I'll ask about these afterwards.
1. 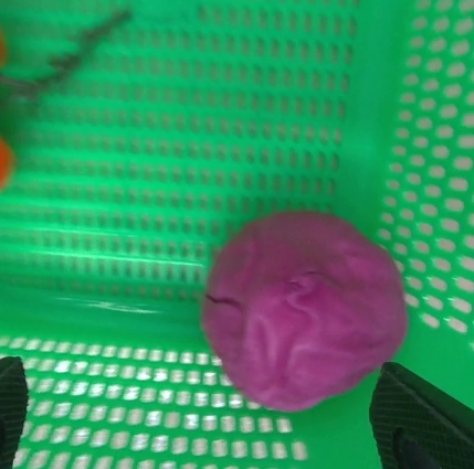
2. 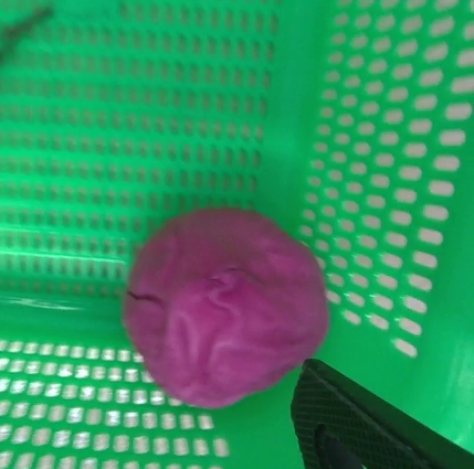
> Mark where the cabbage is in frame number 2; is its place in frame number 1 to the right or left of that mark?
Right
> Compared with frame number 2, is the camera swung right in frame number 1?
No
